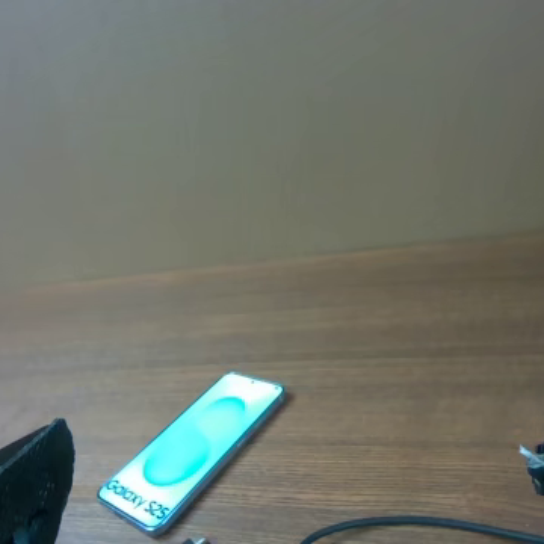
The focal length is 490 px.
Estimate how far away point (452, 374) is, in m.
0.383
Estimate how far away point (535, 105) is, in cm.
52.4
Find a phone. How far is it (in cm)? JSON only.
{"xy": [174, 467], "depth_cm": 34.3}
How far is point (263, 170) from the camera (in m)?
0.616
